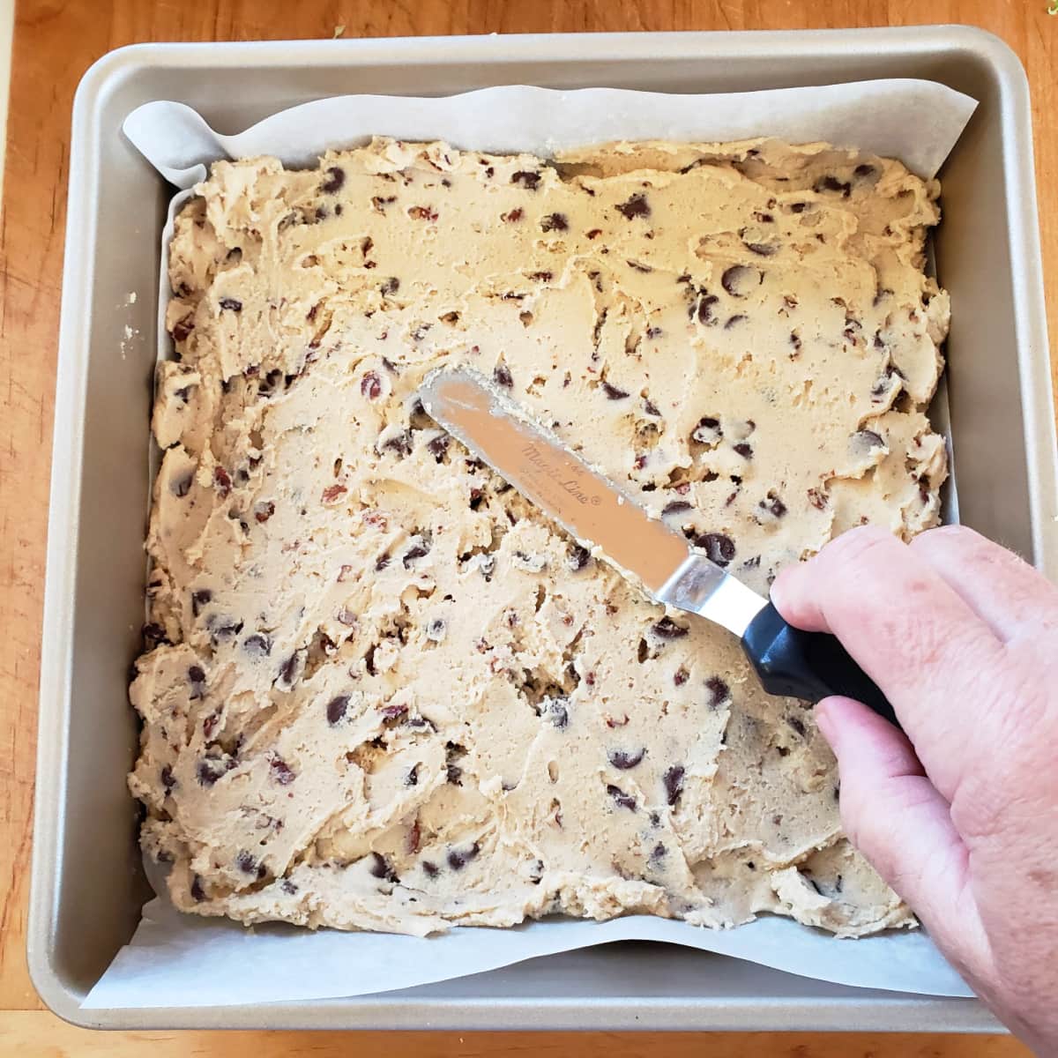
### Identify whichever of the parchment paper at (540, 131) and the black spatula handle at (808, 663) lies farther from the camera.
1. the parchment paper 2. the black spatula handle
1. the parchment paper

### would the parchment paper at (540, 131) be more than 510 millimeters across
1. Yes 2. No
2. No

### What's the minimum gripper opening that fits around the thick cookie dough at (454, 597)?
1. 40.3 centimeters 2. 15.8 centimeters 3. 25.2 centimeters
3. 25.2 centimeters

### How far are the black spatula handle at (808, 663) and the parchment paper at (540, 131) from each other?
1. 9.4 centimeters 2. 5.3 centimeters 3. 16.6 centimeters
3. 16.6 centimeters

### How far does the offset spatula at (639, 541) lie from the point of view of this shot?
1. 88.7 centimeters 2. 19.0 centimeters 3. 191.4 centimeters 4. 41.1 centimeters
4. 41.1 centimeters

